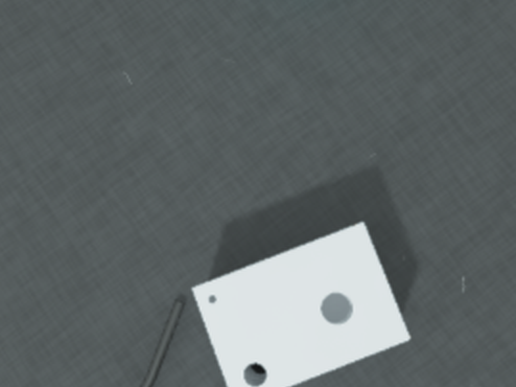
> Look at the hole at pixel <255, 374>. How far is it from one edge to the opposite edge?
1.2 cm
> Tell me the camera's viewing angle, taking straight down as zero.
8 degrees
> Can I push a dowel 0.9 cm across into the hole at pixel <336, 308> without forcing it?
yes
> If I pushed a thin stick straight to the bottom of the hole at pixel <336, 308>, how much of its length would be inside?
2.4 cm
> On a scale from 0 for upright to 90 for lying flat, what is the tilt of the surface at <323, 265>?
90 degrees
